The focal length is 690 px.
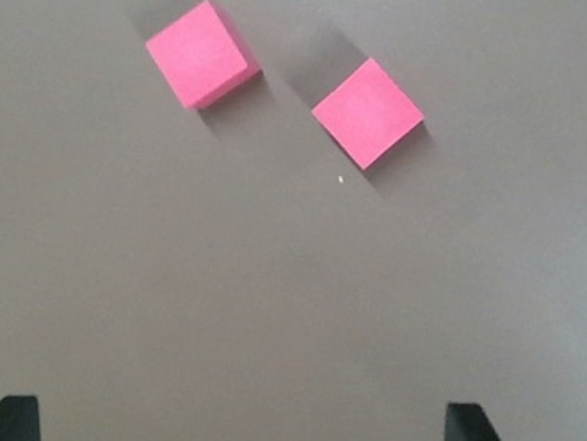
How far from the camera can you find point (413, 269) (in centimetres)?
57.8

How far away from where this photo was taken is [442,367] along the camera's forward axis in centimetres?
58.9

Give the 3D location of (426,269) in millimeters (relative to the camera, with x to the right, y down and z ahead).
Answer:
(110, 40, 576)

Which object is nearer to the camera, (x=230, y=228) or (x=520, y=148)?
(x=520, y=148)

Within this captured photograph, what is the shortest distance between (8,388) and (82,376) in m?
0.077

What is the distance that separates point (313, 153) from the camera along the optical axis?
0.572m

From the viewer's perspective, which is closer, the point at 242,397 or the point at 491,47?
the point at 491,47

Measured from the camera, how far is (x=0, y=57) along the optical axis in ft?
1.957

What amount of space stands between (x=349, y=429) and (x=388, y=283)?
0.135m

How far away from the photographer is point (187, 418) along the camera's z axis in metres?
0.631

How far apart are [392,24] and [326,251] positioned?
0.639ft

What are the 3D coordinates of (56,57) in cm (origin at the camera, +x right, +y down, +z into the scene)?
(-20.7, -14.2, 59.0)

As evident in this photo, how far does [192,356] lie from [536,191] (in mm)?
325

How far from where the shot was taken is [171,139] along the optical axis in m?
0.588

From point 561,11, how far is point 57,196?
44.9 centimetres

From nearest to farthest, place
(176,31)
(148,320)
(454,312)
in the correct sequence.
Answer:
(176,31)
(454,312)
(148,320)

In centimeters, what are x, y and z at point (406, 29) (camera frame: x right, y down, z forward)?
(9.1, -15.3, 54.5)

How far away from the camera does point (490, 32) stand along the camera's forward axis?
0.537 meters

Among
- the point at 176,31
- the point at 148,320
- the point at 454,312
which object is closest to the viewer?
the point at 176,31

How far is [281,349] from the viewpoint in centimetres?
60.6

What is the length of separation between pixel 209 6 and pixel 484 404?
39.6 centimetres

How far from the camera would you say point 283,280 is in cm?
59.5

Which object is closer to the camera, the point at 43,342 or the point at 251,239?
the point at 251,239
